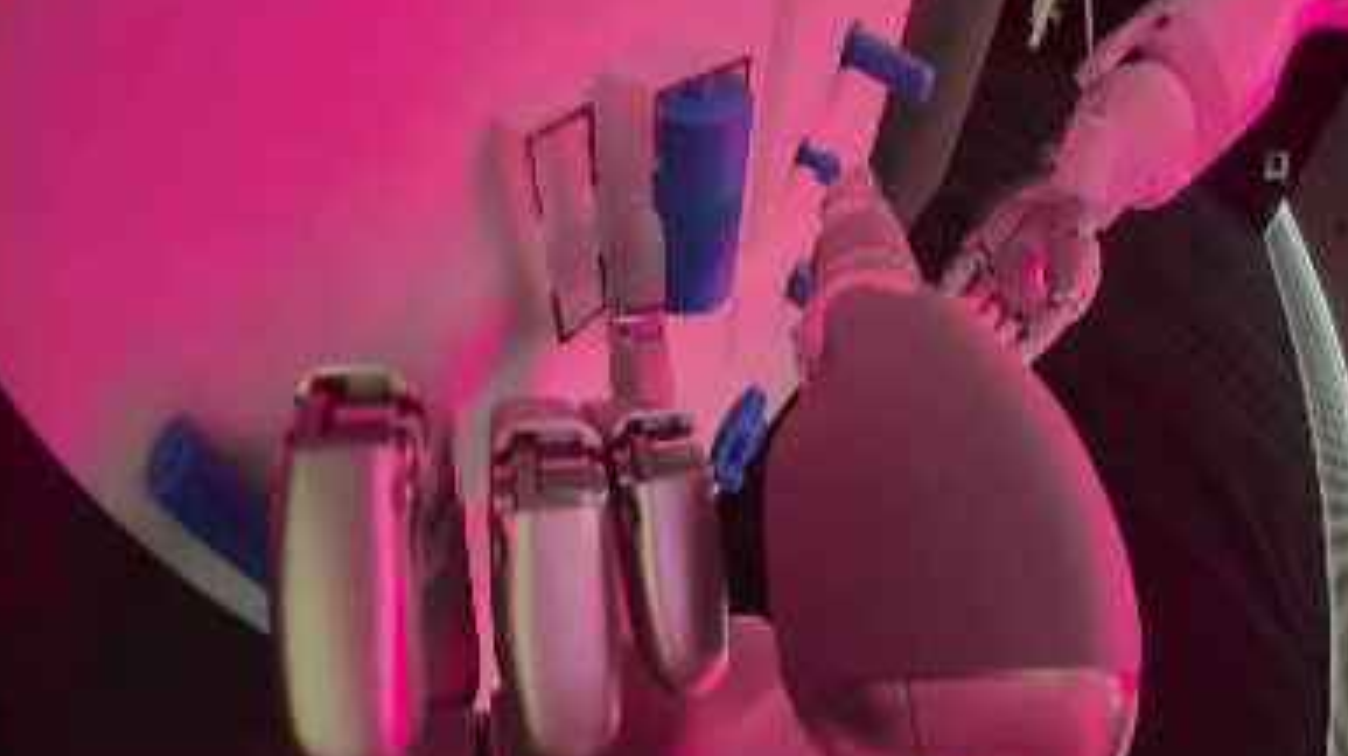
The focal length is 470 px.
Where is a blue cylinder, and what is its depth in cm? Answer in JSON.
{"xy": [705, 127], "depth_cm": 11.5}
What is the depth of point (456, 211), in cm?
9.9
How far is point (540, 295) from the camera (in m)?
0.134
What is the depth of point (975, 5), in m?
0.417
